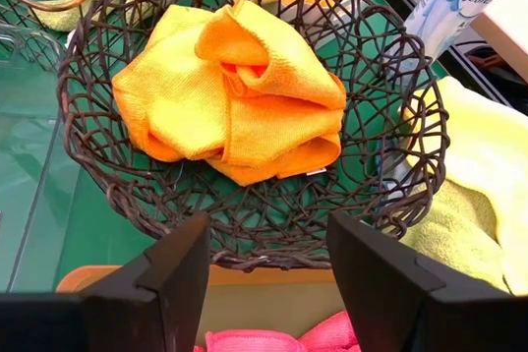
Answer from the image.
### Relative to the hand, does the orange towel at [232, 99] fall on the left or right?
Left, as far as I can tell.

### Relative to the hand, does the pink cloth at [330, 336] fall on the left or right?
Right, as far as I can tell.

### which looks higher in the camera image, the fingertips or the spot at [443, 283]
In the camera image, the fingertips appear higher than the spot at [443, 283].

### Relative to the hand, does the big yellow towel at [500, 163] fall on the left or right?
Right, as far as I can tell.

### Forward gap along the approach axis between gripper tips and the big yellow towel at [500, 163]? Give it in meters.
0.22 m.

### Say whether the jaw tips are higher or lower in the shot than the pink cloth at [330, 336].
The jaw tips are higher in the shot.

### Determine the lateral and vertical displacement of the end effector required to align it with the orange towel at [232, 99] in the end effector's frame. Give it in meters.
In the end effector's frame, pointing the fingers straight at the orange towel at [232, 99] calls for a shift of 0.02 m to the left and 0.02 m up.

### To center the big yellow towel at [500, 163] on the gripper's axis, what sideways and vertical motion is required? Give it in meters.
You'd move 0.27 m to the right and 0.05 m down.

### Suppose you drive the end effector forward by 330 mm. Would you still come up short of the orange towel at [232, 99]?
No

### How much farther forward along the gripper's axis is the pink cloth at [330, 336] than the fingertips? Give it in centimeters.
Approximately 11 cm.

